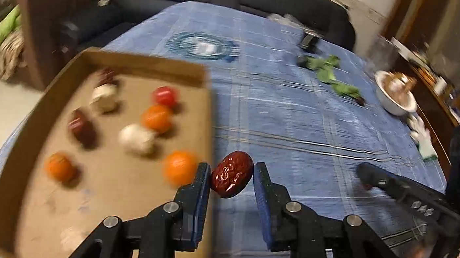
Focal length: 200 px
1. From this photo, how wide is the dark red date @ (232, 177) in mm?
approx. 21 millimetres
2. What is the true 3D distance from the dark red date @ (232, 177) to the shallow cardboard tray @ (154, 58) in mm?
approx. 225 millimetres
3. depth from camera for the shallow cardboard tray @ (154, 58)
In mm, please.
approx. 266 millimetres
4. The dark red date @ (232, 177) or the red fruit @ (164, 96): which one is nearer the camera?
the dark red date
